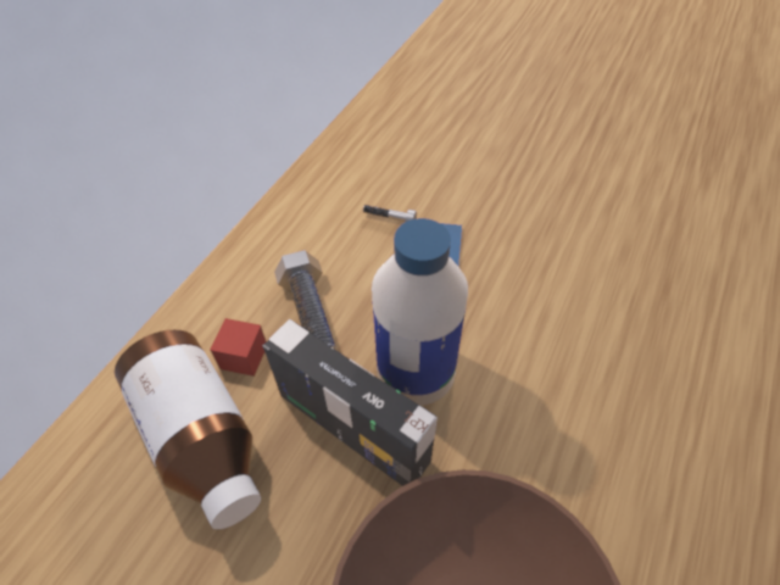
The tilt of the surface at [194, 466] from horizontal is 37 deg.
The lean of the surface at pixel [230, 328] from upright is 90 deg.
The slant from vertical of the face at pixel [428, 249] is 90 deg.
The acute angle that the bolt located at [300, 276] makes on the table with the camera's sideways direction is 71 deg.
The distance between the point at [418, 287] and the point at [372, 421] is 0.078 m.
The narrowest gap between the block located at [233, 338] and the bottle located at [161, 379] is 0.004 m.
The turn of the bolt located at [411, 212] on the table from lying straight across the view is 18 deg.
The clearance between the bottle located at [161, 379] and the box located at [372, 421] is 0.029 m.
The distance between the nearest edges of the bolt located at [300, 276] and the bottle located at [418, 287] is 0.029 m.
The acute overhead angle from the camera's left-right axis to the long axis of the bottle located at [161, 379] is 55 deg.
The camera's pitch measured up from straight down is 37 deg.
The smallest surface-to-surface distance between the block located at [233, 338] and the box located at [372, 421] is 0.026 m.
